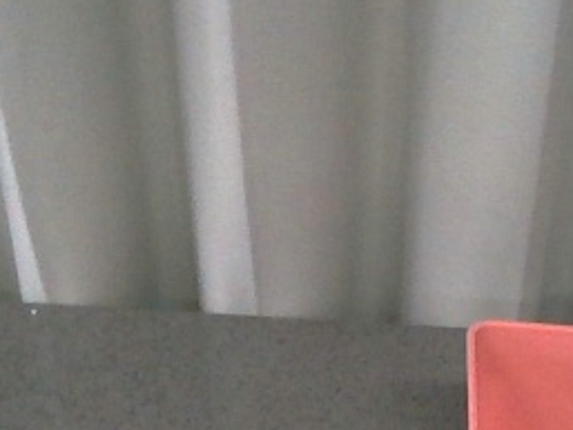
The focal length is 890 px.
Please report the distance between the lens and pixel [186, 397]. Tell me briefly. Maybe 23.1in.
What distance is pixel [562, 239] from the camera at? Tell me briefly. 24.6in or so.
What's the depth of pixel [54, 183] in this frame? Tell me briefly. It's 25.5in away.
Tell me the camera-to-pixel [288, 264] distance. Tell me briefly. 25.7in.
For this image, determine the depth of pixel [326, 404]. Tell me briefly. Close to 22.8in.
